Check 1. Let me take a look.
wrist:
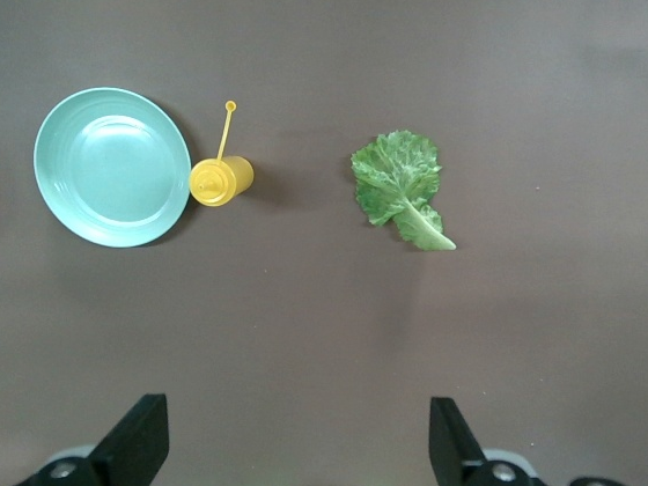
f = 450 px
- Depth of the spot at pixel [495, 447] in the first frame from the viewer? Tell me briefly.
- That's 669 mm.
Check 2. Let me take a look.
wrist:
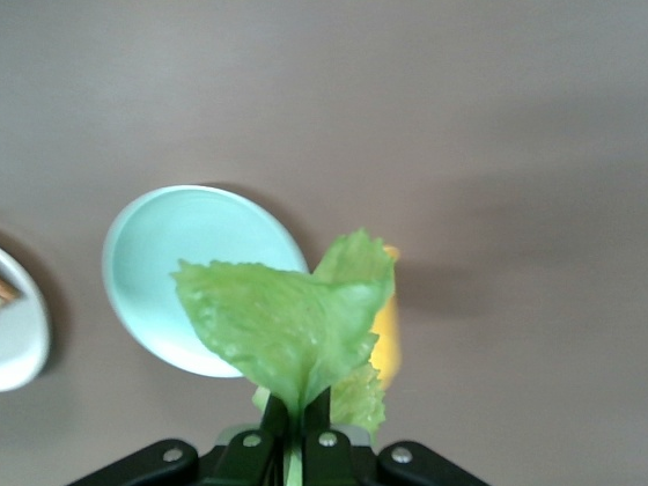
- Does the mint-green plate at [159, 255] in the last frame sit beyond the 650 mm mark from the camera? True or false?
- false
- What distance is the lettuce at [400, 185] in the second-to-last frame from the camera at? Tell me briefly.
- The camera is 570 mm from the lettuce at [400, 185] in the second-to-last frame.
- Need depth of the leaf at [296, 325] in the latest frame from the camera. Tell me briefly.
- It's roughly 150 mm from the lens.
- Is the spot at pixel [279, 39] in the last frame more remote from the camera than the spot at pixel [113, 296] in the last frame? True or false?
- false
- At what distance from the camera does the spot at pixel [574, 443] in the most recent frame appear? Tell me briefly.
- Roughly 451 mm from the viewpoint.
